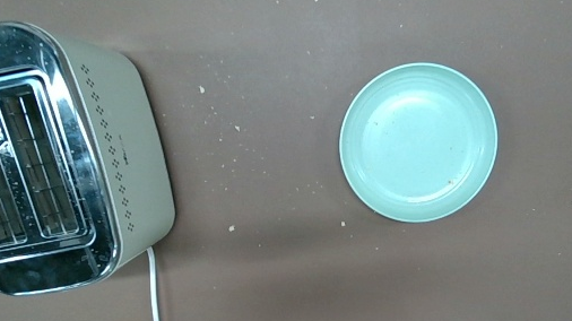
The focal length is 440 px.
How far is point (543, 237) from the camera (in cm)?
59.5
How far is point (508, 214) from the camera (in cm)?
58.9
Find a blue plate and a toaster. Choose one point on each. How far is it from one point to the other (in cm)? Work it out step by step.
Blue plate: pixel (418, 136), depth ≈ 56.2 cm
Toaster: pixel (67, 189), depth ≈ 40.4 cm
Offset across the image ≈ 36.8 cm
Depth offset = 56.2 − 40.4 = 15.8 cm
Total distance = √(offset across the image² + depth offset²) = √(36.8² + 15.8²) = 40.0 cm
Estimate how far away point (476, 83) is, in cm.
55.2
